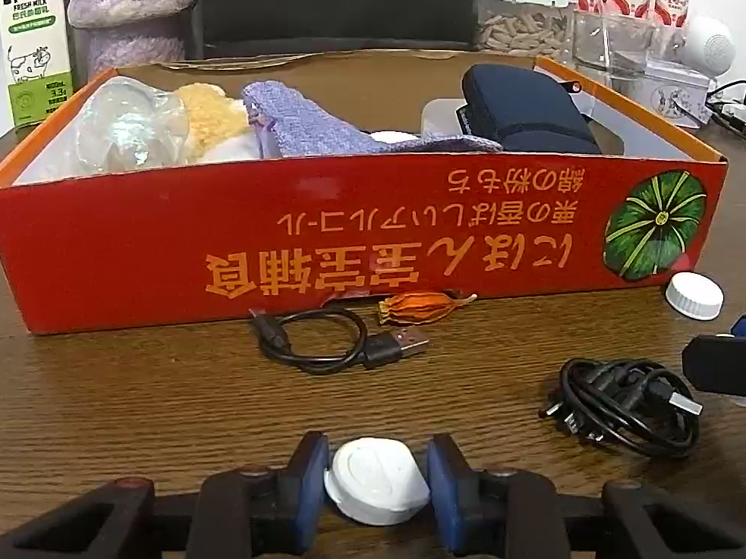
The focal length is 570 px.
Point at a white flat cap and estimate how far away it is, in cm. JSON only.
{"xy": [378, 481], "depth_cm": 15.4}
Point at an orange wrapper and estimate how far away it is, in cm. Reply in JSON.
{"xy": [423, 306], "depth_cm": 23.2}
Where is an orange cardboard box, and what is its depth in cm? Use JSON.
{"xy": [355, 248], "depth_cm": 22.3}
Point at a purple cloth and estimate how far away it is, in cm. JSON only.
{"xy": [310, 127], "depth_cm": 27.8}
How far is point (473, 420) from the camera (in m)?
0.195
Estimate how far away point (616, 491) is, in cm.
9.4
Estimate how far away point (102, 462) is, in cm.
17.0
